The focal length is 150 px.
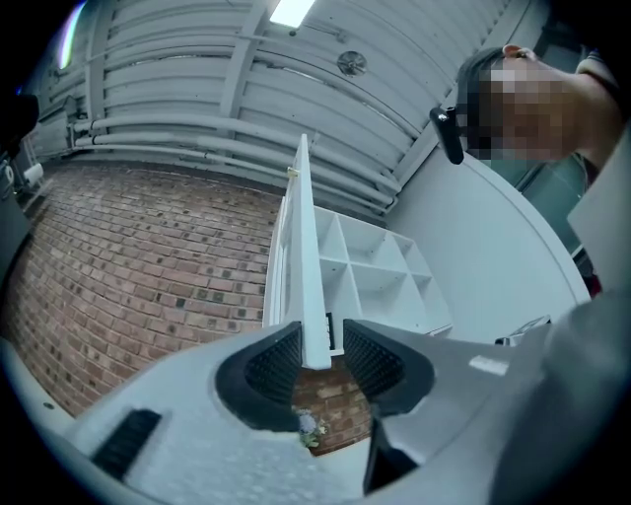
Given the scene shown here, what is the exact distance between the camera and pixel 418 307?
649mm

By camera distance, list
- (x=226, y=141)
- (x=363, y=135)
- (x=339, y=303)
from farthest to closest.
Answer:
(x=363, y=135), (x=226, y=141), (x=339, y=303)

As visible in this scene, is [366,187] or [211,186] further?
[366,187]

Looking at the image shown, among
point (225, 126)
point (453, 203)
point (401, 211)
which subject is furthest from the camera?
point (401, 211)

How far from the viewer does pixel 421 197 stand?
135.1 centimetres

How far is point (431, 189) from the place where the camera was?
1.242 meters

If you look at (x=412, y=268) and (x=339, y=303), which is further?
(x=412, y=268)

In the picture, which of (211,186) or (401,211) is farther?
(401,211)

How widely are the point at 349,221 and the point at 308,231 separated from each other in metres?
0.737

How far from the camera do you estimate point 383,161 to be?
1.514 metres

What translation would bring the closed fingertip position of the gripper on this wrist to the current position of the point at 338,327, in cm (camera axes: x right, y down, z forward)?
(7.1, 25.7, 44.1)

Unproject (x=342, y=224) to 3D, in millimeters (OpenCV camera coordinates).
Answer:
(138, -153, 849)

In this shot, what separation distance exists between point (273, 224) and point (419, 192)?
60.30 inches

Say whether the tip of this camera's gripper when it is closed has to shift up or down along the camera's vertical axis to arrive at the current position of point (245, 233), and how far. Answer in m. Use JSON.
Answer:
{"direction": "up", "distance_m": 0.158}

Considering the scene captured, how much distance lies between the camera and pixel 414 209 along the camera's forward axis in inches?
56.18

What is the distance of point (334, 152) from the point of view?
1.086 meters

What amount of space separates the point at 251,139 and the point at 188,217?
859 millimetres

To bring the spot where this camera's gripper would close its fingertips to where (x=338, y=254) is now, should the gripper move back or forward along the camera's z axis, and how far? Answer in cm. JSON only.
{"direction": "forward", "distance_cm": 56.2}

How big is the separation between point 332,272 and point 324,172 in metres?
0.953

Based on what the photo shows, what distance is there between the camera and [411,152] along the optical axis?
1359mm

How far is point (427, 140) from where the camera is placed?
1164 mm

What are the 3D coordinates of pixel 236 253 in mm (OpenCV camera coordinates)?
(-445, 19, 735)

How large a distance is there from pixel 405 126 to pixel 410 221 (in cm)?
105.1

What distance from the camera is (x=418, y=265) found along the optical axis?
0.966 metres

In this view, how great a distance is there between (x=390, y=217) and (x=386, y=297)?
1.253 meters

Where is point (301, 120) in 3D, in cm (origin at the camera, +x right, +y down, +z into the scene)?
(-16.8, -122.8, 113.2)

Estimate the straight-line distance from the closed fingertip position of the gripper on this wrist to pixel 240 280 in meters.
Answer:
0.682
